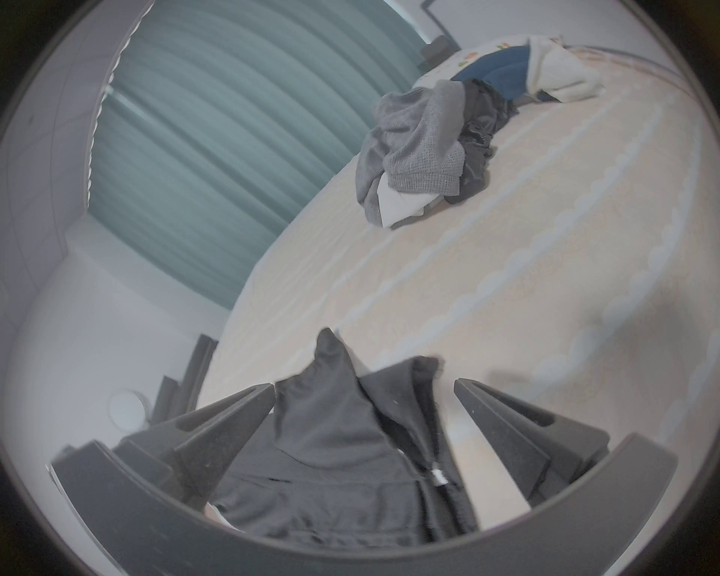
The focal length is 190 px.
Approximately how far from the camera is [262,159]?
1.165 m

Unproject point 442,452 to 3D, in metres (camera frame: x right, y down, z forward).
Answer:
(0.054, 0.106, 0.096)

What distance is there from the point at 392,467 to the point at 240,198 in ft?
5.903

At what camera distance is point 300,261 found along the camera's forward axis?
547 millimetres

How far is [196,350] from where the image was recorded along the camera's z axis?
178.9 cm

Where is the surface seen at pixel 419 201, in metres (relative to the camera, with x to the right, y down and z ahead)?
(0.071, -0.102, 0.213)

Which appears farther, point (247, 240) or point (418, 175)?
point (247, 240)

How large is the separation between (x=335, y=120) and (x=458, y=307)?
4.750 feet

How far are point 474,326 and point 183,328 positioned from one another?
110.07 inches

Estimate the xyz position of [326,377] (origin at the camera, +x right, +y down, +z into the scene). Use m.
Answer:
(-0.036, 0.098, 0.201)

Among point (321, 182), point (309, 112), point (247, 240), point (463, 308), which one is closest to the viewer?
point (463, 308)

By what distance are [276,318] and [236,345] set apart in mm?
343

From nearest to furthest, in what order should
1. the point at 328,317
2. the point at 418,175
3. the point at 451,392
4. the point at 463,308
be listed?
1. the point at 451,392
2. the point at 463,308
3. the point at 418,175
4. the point at 328,317

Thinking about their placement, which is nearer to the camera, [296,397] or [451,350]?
[451,350]

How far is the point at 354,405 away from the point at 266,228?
174.0cm

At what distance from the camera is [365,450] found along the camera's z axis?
0.413ft

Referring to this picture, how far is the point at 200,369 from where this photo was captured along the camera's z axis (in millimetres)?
1714

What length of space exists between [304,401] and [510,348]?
21.6 centimetres

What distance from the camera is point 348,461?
5.06 inches

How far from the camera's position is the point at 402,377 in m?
0.131

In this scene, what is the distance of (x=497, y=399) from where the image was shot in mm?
61

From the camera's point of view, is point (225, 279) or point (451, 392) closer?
point (451, 392)

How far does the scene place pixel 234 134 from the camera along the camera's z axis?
996 mm
